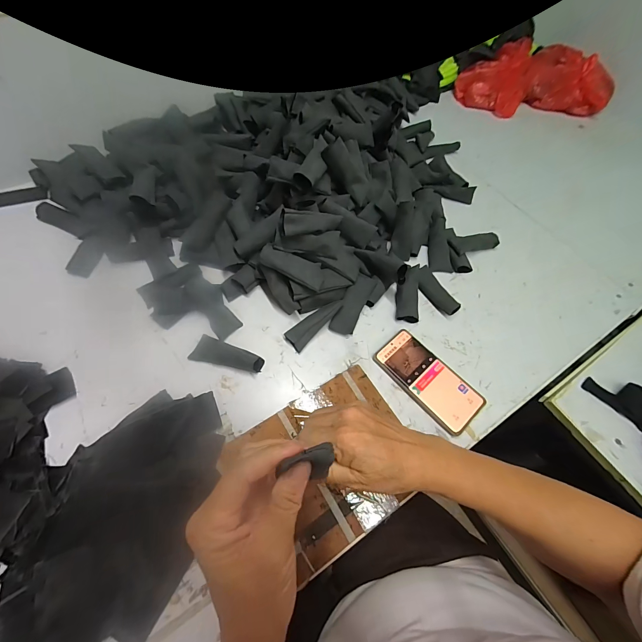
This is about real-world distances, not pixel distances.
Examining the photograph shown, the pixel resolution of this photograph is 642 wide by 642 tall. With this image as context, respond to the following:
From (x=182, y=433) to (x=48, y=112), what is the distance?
1.234 metres

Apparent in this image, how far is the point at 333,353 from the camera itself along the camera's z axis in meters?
0.487

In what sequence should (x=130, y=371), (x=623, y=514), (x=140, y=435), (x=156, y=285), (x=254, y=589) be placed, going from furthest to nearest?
1. (x=156, y=285)
2. (x=130, y=371)
3. (x=140, y=435)
4. (x=623, y=514)
5. (x=254, y=589)

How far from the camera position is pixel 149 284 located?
0.519 meters

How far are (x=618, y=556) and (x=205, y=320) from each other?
518 millimetres

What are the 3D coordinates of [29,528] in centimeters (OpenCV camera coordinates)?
(-31.6, 22.5, 33.7)

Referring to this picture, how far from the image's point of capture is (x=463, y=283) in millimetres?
561

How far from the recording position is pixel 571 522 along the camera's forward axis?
0.244 metres

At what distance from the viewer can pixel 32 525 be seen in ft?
1.111

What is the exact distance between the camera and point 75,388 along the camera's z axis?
445 millimetres

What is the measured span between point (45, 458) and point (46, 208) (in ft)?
1.506

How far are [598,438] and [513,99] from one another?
0.857 m

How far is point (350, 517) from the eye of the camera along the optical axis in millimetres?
376

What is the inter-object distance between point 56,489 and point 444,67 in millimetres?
1241

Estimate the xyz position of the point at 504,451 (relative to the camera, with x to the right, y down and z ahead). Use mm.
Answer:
(473, 336, 801)

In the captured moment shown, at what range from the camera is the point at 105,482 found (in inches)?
14.33

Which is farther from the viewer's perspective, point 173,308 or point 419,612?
point 173,308

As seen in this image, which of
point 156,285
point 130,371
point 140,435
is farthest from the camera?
point 156,285

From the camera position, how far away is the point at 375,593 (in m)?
0.347

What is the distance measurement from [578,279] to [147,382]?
0.764 meters

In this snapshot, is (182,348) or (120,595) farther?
(182,348)

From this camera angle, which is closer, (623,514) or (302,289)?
(623,514)

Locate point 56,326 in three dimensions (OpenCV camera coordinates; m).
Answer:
(-0.418, 0.009, 0.492)
